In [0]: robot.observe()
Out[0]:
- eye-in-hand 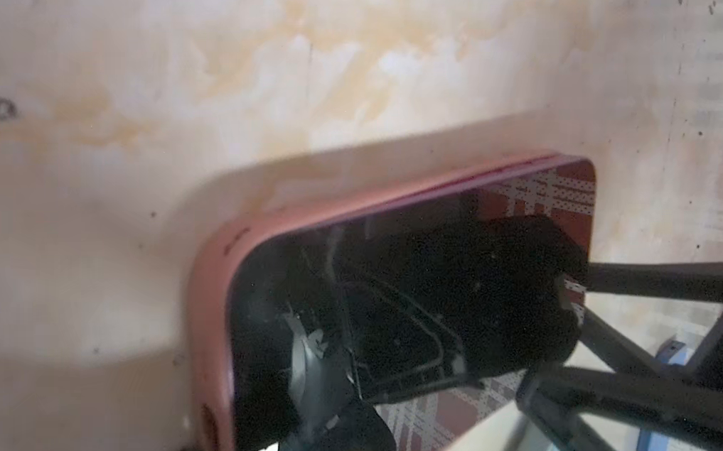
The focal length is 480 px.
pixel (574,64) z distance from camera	0.204 metres
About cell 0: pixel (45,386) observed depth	0.070 metres
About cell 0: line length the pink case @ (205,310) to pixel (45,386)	0.028 metres
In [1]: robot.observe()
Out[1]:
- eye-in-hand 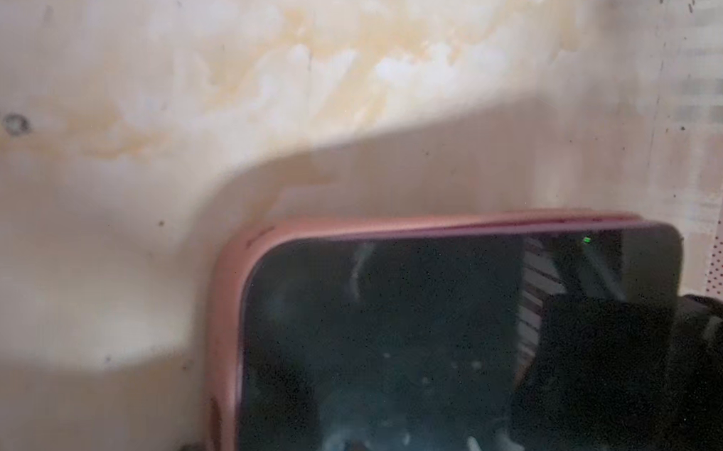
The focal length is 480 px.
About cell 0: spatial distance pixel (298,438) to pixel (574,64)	0.171 metres
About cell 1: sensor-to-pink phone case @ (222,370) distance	0.087 metres
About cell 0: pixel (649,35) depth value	0.266 metres
